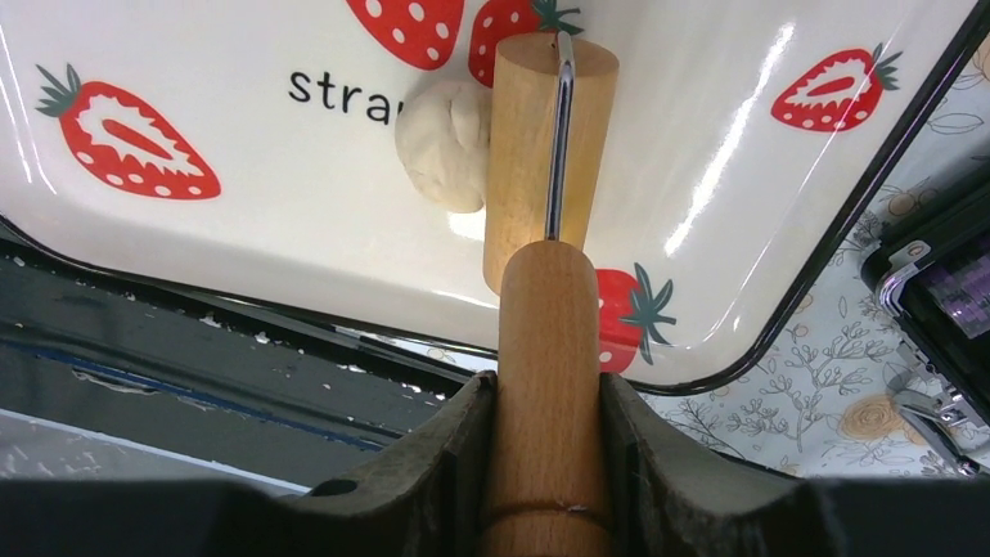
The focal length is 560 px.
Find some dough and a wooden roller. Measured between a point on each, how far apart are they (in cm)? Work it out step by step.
Dough: pixel (444, 121), depth ≈ 21.1 cm
Wooden roller: pixel (523, 93), depth ≈ 17.1 cm
Difference in the image plane ≈ 3.3 cm
Depth difference = 21.1 − 17.1 = 4.0 cm
Straight-line distance = √(difference in the image plane² + depth difference²) = √(3.3² + 4.0²) = 5.2 cm
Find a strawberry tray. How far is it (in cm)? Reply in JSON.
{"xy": [202, 173], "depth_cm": 23.4}
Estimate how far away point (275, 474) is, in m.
0.361
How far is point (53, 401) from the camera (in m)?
0.321
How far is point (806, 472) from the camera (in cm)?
36.0
